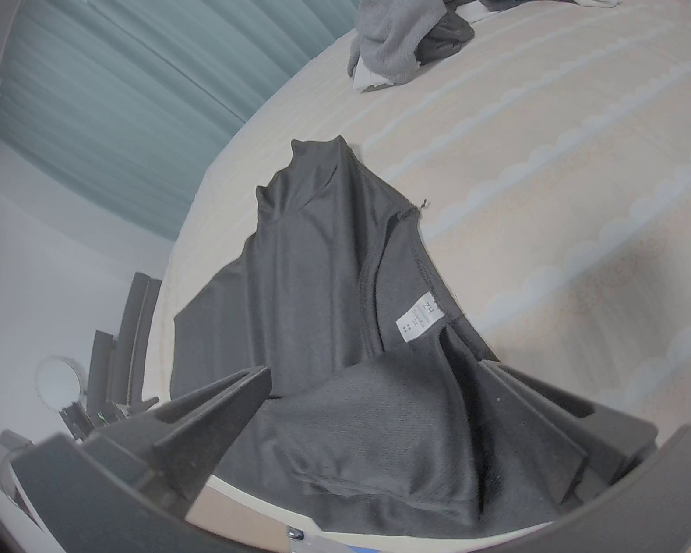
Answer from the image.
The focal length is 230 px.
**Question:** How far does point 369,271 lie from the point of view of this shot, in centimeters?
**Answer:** That's 18.0 centimeters.

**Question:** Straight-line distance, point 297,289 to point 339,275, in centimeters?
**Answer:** Straight line: 6.5 centimeters.

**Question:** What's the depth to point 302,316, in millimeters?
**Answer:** Looks like 215 millimeters.

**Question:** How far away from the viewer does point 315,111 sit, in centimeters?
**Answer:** Somewhere near 40.1 centimeters.

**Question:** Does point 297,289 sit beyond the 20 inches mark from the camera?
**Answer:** nope

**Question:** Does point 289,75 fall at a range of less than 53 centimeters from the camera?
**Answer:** nope

